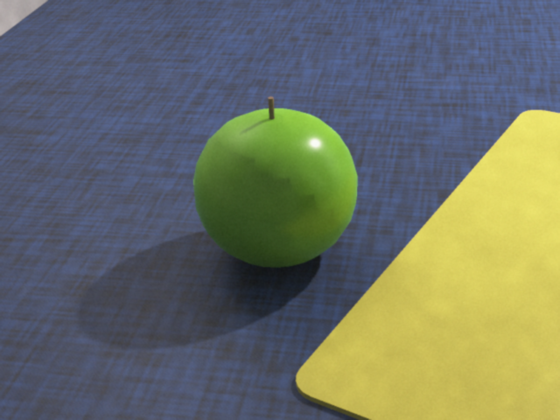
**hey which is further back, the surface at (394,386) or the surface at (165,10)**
The surface at (165,10) is further away.

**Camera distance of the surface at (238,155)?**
It's 0.387 m away.

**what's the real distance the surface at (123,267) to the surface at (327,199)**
I get 0.110 m.

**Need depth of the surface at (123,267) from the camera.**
0.430 m or so.

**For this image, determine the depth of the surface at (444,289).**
Looks like 0.399 m.

